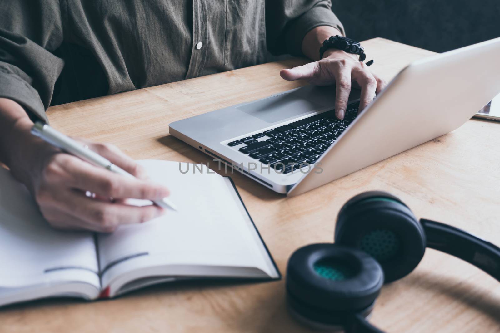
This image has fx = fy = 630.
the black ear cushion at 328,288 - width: 3.2 inches.
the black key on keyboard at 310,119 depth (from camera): 34.1 inches.
